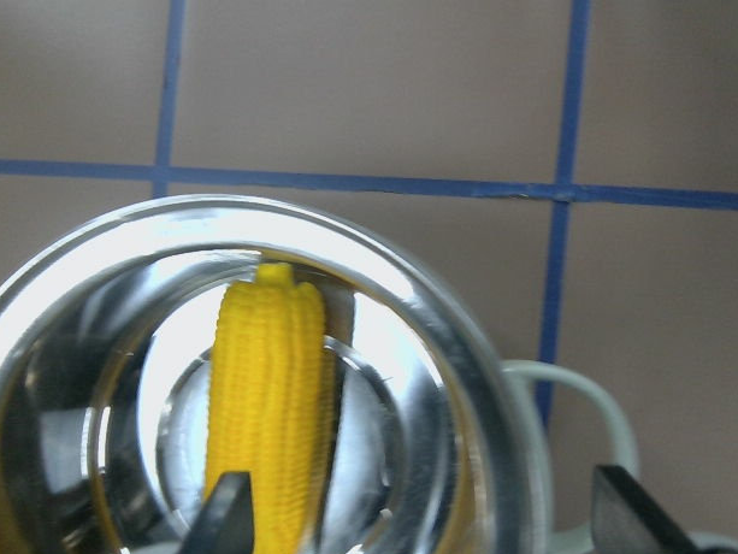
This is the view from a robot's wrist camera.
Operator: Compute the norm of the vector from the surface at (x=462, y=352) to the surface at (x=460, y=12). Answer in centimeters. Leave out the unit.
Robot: 22.7
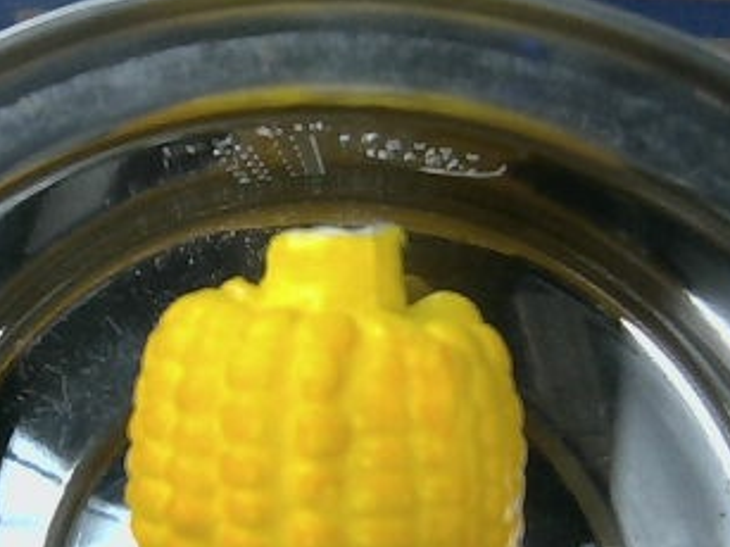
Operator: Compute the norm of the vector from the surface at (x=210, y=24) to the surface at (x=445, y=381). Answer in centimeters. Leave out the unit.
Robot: 6.3
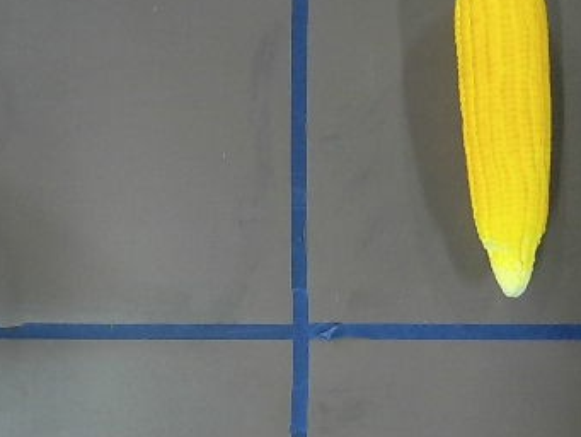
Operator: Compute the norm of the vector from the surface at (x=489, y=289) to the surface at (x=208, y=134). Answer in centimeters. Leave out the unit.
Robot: 19.6
